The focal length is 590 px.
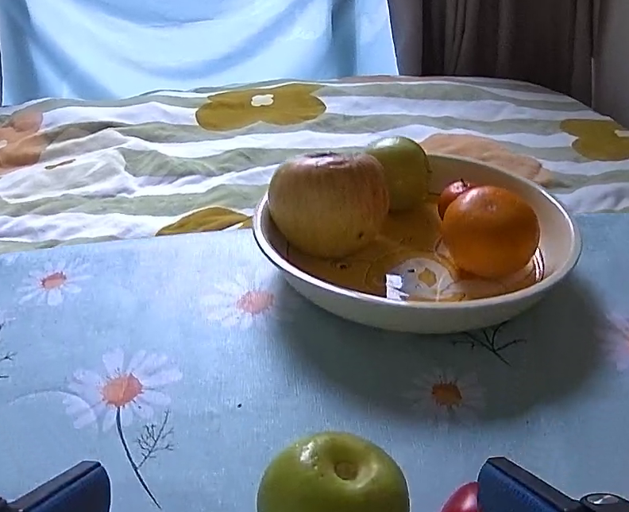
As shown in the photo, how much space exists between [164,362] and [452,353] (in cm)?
15.3

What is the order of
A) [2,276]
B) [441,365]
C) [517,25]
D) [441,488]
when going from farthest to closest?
1. [517,25]
2. [2,276]
3. [441,365]
4. [441,488]

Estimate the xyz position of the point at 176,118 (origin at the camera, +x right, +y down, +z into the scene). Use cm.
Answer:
(-28.0, -28.7, 117.9)

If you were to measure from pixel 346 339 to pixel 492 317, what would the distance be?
0.08 metres

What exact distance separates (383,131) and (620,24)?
0.78m

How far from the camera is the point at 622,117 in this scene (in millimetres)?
1365

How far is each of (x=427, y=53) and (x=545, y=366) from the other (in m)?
1.45

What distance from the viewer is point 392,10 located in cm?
152.6

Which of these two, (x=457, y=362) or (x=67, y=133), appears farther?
(x=67, y=133)

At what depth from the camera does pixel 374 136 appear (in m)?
1.09

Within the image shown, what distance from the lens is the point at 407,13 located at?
150.1 centimetres

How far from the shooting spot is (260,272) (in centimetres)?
37.6

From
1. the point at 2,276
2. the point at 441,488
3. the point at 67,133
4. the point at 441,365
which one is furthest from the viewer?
the point at 67,133

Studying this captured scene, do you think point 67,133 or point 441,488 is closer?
point 441,488

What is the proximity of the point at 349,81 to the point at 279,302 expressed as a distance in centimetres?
113.8

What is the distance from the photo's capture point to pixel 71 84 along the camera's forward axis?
1.60 m

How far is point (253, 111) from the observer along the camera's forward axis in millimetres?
1182

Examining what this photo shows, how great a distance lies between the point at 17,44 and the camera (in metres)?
1.52

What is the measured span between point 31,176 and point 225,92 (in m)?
0.49

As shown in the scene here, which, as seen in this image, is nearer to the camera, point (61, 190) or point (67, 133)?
point (61, 190)

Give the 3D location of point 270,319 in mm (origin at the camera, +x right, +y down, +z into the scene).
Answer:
(-25, 36, 334)

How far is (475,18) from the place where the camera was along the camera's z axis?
148.2 centimetres

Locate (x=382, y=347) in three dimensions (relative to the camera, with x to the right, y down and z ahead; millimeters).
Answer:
(36, 48, 310)
